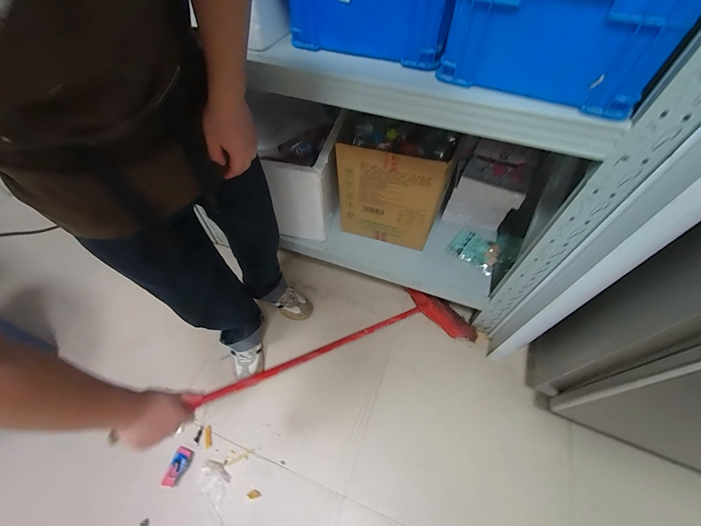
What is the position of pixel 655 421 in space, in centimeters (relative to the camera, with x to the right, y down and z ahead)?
(74.0, 38.3, 72.3)

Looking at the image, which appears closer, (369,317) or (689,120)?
(689,120)

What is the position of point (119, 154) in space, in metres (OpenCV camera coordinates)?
(-0.344, -0.162, 0.446)

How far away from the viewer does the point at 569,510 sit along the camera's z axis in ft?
2.668

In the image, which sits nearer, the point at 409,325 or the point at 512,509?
the point at 512,509

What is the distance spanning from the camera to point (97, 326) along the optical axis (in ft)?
3.848

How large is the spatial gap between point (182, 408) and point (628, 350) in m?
0.957

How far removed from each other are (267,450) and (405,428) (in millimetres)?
447

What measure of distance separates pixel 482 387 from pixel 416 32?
3.439 ft

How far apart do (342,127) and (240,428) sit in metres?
1.028

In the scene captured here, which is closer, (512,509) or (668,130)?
(668,130)

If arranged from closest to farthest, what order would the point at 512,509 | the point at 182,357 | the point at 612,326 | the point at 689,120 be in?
the point at 689,120
the point at 612,326
the point at 512,509
the point at 182,357

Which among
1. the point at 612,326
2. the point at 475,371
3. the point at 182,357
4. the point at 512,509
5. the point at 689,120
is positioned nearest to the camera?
the point at 689,120

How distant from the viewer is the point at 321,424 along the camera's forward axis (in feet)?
3.154

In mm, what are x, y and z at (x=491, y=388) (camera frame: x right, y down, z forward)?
(490, 435, 1038)

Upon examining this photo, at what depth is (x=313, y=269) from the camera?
4.302 ft

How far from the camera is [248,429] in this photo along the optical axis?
0.961 metres

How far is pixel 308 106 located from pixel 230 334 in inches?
32.51

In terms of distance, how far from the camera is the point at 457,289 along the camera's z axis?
1045 mm

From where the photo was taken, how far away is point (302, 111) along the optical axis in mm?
1020

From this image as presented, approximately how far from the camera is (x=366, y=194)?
0.961 m

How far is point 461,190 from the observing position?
3.470 feet

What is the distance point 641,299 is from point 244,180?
94.6 centimetres
